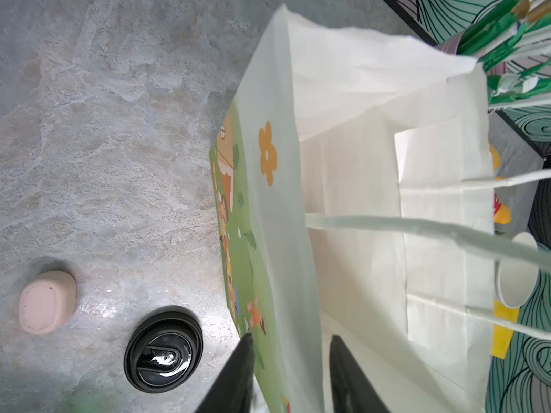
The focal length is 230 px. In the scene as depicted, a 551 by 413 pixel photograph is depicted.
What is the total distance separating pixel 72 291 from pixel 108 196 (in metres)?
0.10

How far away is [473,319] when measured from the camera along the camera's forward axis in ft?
0.43

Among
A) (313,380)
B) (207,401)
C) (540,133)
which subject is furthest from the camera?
(540,133)

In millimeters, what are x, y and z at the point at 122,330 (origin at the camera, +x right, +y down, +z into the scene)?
(-192, 146, 302)

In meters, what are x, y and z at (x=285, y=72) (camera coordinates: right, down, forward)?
(0.003, -0.040, 0.074)

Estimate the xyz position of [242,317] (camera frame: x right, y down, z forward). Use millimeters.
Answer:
(-31, 102, 228)

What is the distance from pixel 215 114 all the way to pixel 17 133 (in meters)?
0.20

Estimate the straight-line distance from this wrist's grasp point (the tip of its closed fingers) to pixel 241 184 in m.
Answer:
0.10

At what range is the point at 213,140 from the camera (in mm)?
327

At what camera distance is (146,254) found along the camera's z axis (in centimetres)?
30.7

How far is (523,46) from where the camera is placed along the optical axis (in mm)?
218

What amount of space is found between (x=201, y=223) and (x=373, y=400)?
0.973 ft

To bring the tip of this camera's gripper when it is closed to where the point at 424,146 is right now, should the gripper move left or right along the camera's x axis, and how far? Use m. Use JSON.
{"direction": "right", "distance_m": 0.088}

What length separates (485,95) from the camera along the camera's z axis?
11.3 centimetres

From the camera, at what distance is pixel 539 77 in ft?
0.68

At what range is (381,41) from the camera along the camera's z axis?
8.1 centimetres

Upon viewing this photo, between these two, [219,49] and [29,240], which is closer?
[29,240]

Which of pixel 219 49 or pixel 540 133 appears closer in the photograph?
pixel 219 49

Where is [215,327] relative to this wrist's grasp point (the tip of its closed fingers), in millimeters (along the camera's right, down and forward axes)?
(-92, 110, 245)

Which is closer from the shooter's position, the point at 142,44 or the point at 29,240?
the point at 29,240

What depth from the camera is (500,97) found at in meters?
0.23

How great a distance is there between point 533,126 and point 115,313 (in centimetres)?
98.3

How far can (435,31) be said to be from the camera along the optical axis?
18.19 inches

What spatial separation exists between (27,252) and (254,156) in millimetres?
312

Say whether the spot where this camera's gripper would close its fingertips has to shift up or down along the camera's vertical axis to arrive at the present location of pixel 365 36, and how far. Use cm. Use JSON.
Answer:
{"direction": "up", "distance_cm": 10.8}

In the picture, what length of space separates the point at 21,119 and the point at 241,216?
27.5 centimetres

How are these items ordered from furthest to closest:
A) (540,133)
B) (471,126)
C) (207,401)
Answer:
(540,133), (471,126), (207,401)
